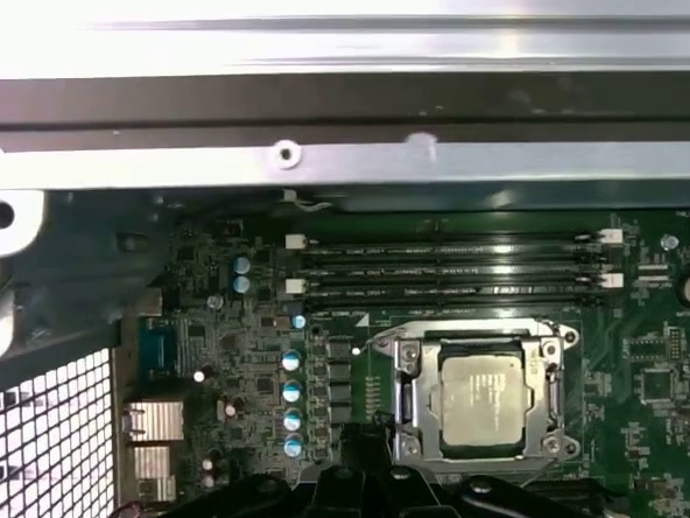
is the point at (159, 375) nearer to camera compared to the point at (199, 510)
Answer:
Nope.
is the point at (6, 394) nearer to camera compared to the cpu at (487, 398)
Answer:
Yep.
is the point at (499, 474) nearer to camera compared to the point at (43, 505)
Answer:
Nope.
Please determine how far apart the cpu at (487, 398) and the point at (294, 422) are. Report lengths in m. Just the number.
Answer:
0.094
